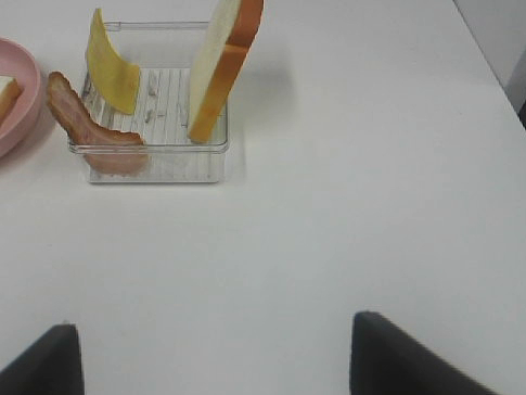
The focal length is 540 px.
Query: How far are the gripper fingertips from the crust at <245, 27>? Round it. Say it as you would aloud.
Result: thirty-two centimetres
